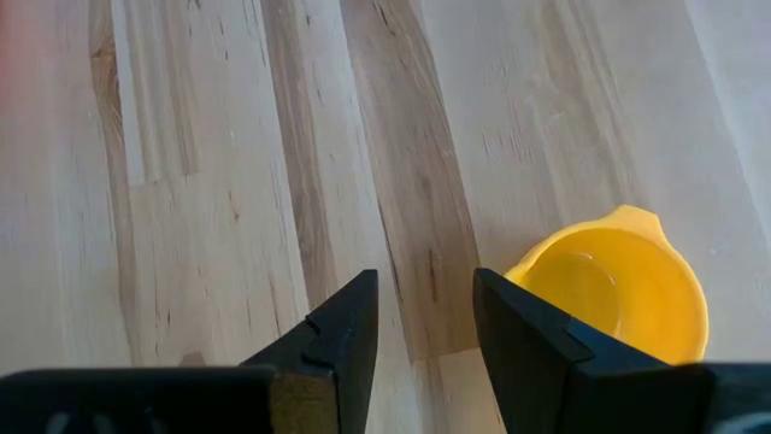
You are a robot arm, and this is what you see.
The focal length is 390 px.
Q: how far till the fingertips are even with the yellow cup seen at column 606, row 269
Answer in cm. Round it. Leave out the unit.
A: 7
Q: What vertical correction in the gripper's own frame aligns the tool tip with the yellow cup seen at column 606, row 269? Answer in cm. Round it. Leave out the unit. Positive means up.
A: -3
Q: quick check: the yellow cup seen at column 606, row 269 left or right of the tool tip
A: right
